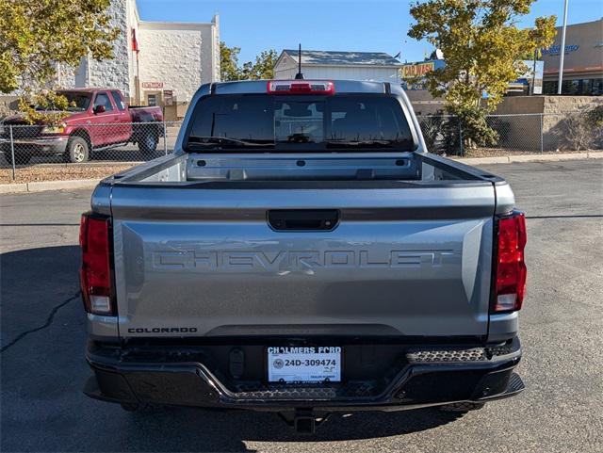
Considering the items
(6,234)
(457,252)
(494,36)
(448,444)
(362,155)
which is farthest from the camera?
(494,36)

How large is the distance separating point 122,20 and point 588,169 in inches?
1022

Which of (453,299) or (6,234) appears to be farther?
(6,234)

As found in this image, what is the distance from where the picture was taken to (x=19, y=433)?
3693mm

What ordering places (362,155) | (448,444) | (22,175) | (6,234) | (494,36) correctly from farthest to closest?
(494,36), (22,175), (6,234), (362,155), (448,444)

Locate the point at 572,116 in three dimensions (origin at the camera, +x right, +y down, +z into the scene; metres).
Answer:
(9.09, -3.70, 20.55)

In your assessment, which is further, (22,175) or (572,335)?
(22,175)

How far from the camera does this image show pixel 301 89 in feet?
14.9

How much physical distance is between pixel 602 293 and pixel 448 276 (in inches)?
176

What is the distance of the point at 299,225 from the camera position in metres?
2.75

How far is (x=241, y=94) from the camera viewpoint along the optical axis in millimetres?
4648

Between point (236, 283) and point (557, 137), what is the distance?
20.1 metres

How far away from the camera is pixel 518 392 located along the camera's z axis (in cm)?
306

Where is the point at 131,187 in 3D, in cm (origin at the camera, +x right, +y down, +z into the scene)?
(-75, -17, 271)

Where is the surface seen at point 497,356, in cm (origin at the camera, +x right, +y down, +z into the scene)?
(91, 61, 286)

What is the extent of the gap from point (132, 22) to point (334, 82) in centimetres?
3497

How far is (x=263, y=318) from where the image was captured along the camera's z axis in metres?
2.82

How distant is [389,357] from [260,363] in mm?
611

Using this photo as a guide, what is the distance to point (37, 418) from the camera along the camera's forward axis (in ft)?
12.7

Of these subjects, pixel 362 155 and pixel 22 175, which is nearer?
pixel 362 155

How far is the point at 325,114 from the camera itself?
4715mm

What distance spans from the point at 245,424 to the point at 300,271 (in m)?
1.50

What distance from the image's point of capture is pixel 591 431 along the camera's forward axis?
367cm
